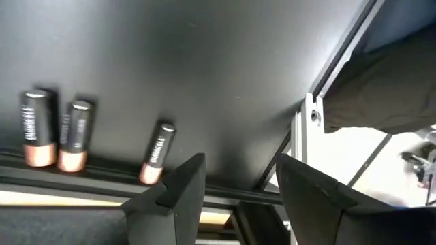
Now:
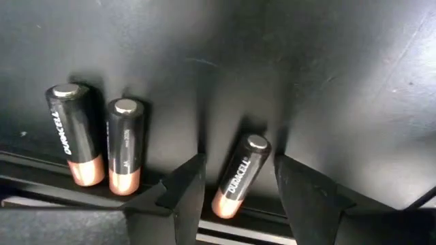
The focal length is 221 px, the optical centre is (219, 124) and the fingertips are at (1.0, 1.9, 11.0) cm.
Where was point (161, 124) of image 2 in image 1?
[104, 118]
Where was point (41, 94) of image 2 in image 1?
[12, 96]
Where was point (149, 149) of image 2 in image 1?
[93, 136]
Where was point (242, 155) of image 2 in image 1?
[158, 135]
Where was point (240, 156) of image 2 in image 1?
[157, 136]
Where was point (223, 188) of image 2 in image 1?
[147, 159]
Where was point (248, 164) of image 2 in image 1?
[162, 140]
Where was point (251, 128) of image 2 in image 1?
[165, 120]
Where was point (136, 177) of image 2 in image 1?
[84, 157]
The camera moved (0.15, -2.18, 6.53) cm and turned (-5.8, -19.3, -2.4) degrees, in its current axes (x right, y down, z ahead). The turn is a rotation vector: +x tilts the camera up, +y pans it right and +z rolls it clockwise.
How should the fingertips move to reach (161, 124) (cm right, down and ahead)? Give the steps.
Same point in image 1: (104, 118)
Lens distortion: small
Corrected for the turn = (104, 118) rotated by (5.8, 19.3, 2.4) degrees = (187, 94)
Parallax in y = 94 - 124 = -30 px
Pixels from centre = 94 - 124 = -30 px
Depth = (focal length × move down - pixels from centre × move ahead) / parallax = (221 × (-2.18) - (-30) × 6.53) / (-30) = (-481.78 - (-195.9)) / (-30) = -285.88 / (-30) = 9.5 cm
Right of the camera = (x - centre x) × depth / focal length = (161 - 219) × 9.5 / 221 = -2.5 cm
Down from the camera = (y - centre y) × depth / focal length = (124 - 124) × 9.5 / 221 = 0.0 cm
From the fingertips = (right, down, depth) - fingertips = (-2.5, 0.0, 9.5) - (1.0, 1.9, 11.0) = (-3.5, -1.9, -1.5) cm
Is that point where the fingertips would close? no
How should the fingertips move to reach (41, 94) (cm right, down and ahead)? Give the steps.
Same point in image 1: (12, 96)
Lens distortion: small
Corrected for the turn = (12, 96) rotated by (5.8, 19.3, 2.4) degrees = (121, 75)
Parallax in x = 121 - 41 = 80 px
Pixels from centre = 121 - 219 = -98 px
Depth = (focal length × move right - pixels from centre × move ahead) / parallax = (221 × 0.15 - (-98) × 6.53) / 80 = (33.15 - (-639.94)) / 80 = 673.09 / 80 = 8.4 cm
Right of the camera = (x - centre x) × depth / focal length = (41 - 219) × 8.4 / 221 = -6.8 cm
Down from the camera = (y - centre y) × depth / focal length = (94 - 124) × 8.4 / 221 = -1.1 cm
From the fingertips = (right, down, depth) - fingertips = (-6.8, -1.1, 8.4) - (1.0, 1.9, 11.0) = (-7.8, -3.0, -2.6) cm
Is that point where the fingertips would close? no
